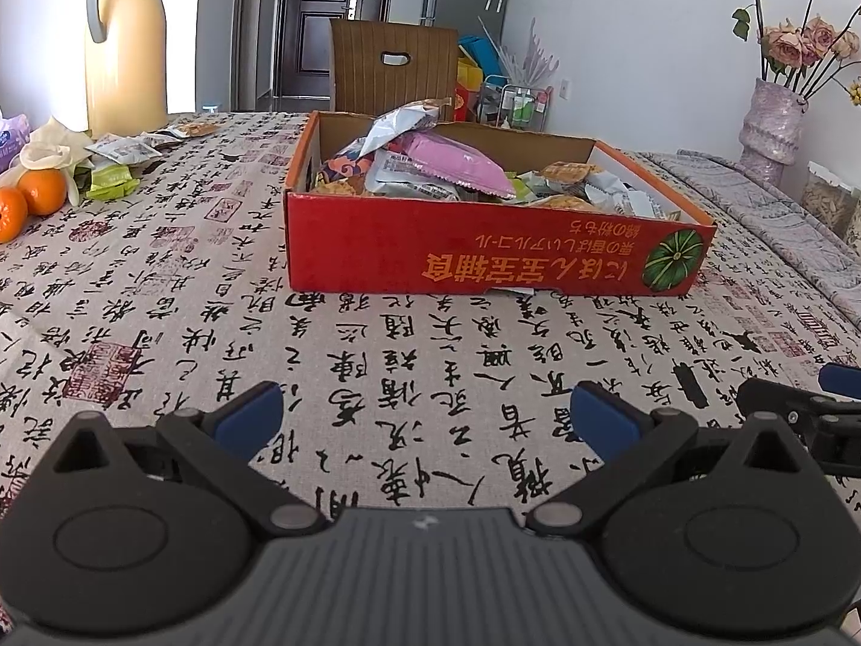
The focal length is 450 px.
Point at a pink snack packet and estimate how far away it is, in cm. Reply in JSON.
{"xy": [441, 157], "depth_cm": 28.2}
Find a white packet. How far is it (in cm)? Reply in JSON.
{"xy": [119, 149], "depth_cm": 39.3}
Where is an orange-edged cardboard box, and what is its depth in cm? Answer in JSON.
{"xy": [347, 244], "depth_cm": 26.7}
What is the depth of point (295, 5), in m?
3.88
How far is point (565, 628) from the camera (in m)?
0.04
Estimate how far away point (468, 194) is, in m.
0.30
